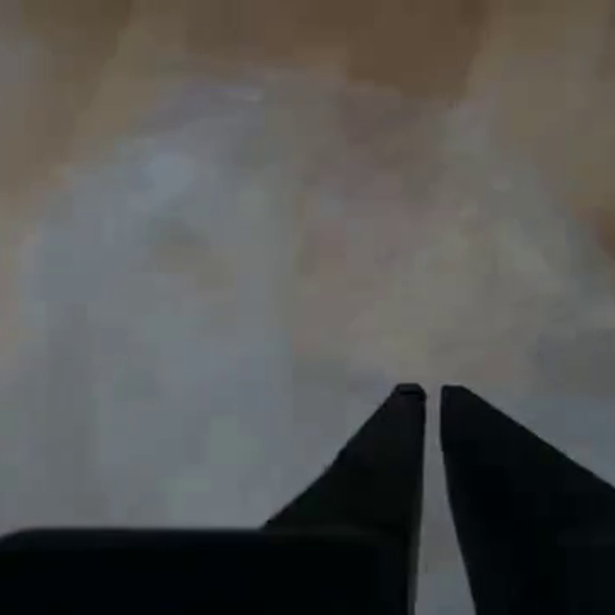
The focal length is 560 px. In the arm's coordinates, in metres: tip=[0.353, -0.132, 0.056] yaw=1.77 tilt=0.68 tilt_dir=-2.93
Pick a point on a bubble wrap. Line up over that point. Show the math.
Bubble wrap: pixel (415, 369)
Going straight down, the gripper lands at: (417, 436)
Error right in the picture ≈ 0.000 m
Error up in the picture ≈ 0.018 m
Picture right, in the arm's axes = (cos(yaw), sin(yaw)) = (cos(1.77), sin(1.77)) = (-0.198, 0.980)
Picture up, in the arm's axes = (-sin(yaw), cos(yaw)) = (-0.980, -0.198)
Move = error right · picture right + error up · picture up = 0.000 · (-0.198, 0.980) + 0.018 · (-0.980, -0.198) = (-0.018, -0.004) m
Goal = tip + move = (0.353, -0.132) + (-0.018, -0.004) = (0.335, -0.136) m
Length of the move = √((-0.018)² + (-0.004)²) = 0.018 m
Lined up before moving (within 0.02 m)? 0.018 < 0.02, so yes
